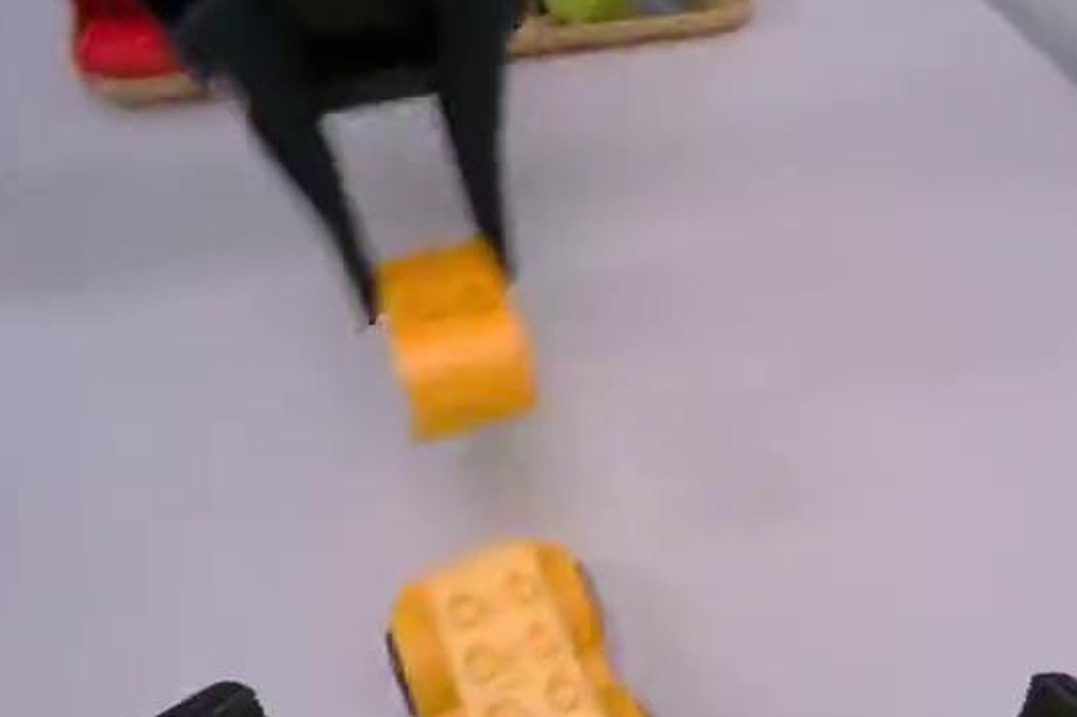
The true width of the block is 3 centimetres.
